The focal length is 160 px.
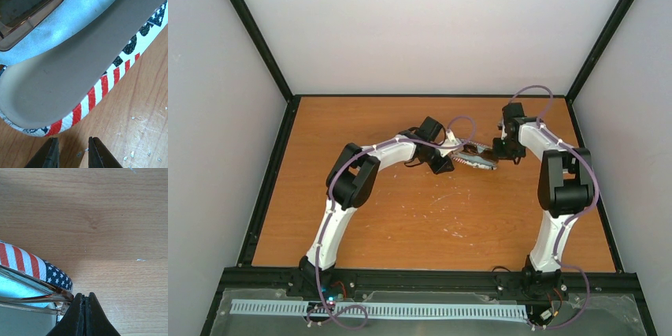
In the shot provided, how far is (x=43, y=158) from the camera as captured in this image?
65 mm

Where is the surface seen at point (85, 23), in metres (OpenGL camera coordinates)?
(0.001, 0.039, -0.107)

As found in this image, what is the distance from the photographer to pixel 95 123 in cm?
10.8

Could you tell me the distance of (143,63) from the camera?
128 mm

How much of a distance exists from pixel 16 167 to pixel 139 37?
3.67 inches

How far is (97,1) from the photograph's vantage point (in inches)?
4.34

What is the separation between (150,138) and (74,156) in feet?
0.182

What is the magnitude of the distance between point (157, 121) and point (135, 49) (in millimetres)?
71

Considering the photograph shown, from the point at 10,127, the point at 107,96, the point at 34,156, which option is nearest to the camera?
the point at 34,156

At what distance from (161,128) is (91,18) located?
0.092m

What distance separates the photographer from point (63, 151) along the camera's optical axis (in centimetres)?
9.8

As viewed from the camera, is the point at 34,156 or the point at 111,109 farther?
the point at 111,109

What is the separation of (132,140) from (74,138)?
0.133ft

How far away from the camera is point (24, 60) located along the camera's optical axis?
94mm

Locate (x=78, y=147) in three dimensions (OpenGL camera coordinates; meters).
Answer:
(-0.004, -0.040, -0.101)

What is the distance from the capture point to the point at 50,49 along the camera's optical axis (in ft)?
0.323

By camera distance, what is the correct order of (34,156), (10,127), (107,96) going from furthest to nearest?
1. (107,96)
2. (10,127)
3. (34,156)

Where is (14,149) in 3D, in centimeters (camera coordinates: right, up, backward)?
(-4.0, -3.8, -9.1)

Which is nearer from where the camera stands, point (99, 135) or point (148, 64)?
point (99, 135)

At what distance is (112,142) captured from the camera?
4.25 inches

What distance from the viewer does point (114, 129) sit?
110mm

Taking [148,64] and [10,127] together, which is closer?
[10,127]

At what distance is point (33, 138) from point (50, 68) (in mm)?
43
